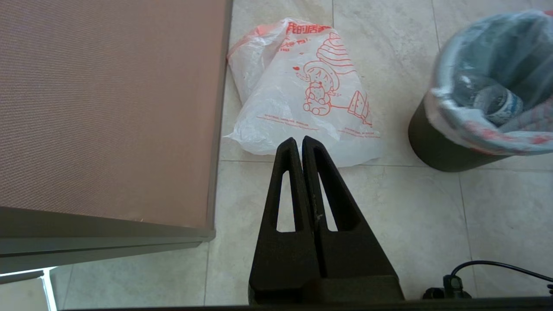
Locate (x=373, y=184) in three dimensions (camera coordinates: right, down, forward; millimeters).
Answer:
(240, 65, 700)

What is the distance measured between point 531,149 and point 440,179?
304mm

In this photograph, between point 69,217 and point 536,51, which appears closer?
point 69,217

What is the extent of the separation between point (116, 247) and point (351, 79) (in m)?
0.61

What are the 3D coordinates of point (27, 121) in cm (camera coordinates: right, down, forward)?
(-15.4, -2.3, 17.4)

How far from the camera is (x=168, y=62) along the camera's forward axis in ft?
1.24

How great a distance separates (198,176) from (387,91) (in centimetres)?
57.1

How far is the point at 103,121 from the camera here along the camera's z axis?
0.24 meters

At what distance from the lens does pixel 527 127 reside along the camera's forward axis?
47.6 centimetres

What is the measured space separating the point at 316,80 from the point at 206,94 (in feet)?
0.83

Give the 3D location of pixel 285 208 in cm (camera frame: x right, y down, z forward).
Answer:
(2.3, 12.0, 67.5)

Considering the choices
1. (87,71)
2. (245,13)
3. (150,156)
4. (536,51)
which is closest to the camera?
(87,71)

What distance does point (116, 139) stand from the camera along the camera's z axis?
0.859 feet

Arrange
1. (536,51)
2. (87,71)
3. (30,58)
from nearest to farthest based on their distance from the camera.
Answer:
(30,58)
(87,71)
(536,51)

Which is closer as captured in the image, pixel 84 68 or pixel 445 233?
pixel 84 68

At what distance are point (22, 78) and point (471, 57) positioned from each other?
0.67 metres

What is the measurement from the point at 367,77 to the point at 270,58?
0.962ft

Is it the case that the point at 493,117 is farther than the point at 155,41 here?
Yes

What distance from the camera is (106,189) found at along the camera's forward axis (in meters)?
0.25

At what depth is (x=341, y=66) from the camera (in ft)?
2.31

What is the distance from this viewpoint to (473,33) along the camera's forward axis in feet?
1.65

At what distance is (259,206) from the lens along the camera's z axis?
2.215 feet

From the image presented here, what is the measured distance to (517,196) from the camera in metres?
0.70
